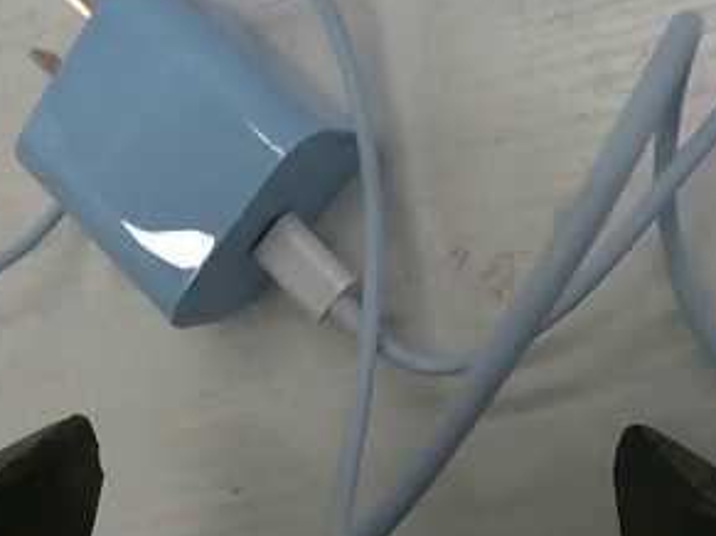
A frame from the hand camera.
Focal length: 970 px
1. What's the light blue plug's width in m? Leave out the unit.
0.043
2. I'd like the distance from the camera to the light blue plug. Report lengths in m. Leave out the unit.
0.150
